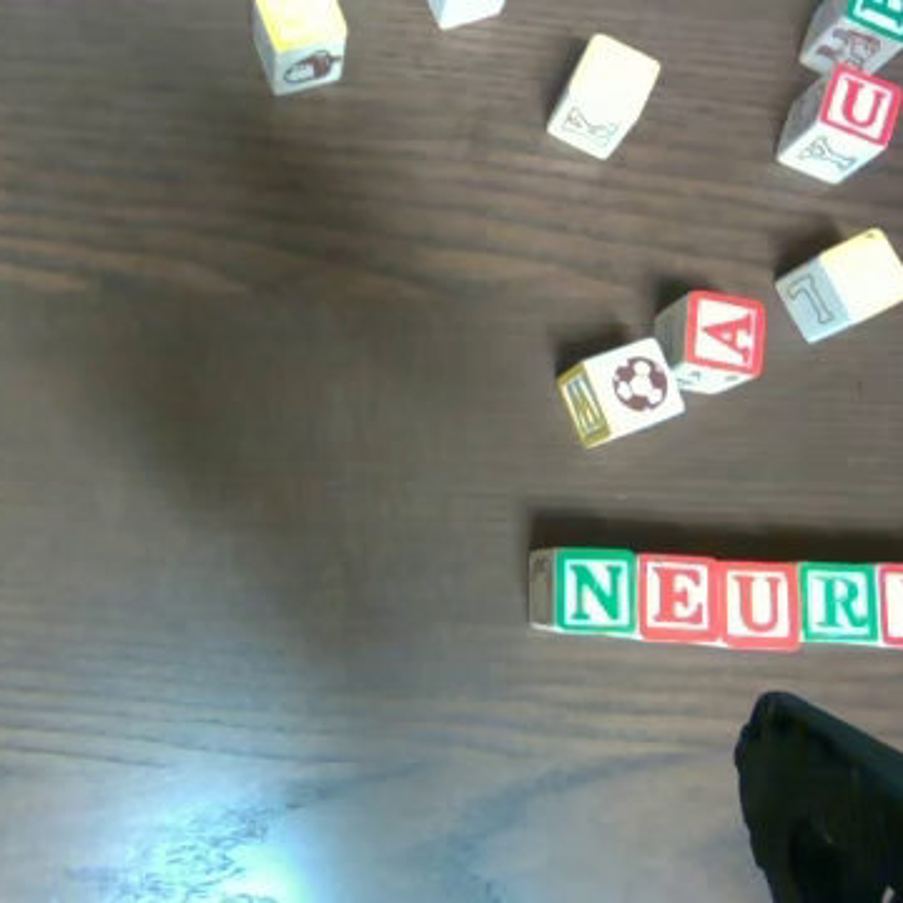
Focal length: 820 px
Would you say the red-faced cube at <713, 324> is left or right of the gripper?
Right.
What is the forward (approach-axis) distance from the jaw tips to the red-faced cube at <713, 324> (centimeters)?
22.5 centimeters.
